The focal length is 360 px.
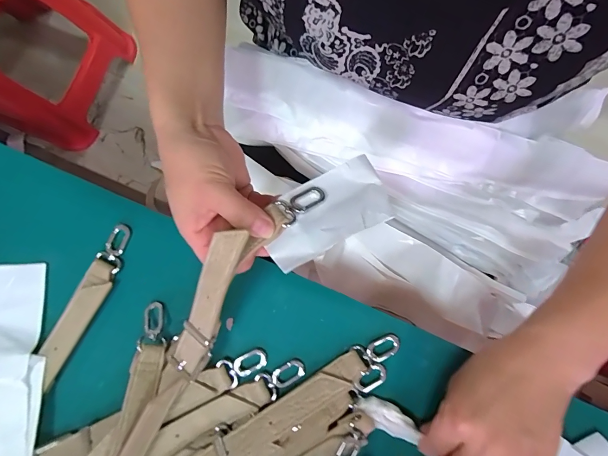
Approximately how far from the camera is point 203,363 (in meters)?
0.306

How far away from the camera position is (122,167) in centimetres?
115.0

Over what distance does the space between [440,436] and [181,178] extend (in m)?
0.260

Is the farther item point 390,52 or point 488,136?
point 488,136

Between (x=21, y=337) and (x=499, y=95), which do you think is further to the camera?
(x=21, y=337)

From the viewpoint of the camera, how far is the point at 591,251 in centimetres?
27.2

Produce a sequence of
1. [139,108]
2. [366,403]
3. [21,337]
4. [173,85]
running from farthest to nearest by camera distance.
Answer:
1. [139,108]
2. [21,337]
3. [366,403]
4. [173,85]

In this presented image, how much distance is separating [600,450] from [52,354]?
1.549 feet

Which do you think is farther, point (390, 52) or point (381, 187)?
point (381, 187)

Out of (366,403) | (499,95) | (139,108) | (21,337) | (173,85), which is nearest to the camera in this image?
(499,95)

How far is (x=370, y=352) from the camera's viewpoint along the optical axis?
0.316 m

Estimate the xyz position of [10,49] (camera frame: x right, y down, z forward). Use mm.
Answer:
(-943, -579, 1177)

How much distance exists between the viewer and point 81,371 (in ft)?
1.125

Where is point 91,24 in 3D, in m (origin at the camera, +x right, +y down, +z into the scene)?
(-0.593, -0.572, 1.006)

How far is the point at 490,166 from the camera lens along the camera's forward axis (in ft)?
1.135

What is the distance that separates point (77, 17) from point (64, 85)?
450mm

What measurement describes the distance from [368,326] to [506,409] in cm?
12.1

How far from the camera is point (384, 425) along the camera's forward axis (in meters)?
0.308

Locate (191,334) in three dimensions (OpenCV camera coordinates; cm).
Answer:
(-8.9, 8.5, 29.7)

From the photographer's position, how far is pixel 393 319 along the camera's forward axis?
32.6cm

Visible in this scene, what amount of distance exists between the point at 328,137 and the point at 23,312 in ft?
1.102

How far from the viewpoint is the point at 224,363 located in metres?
0.327

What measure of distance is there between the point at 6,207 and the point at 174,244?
6.97 inches
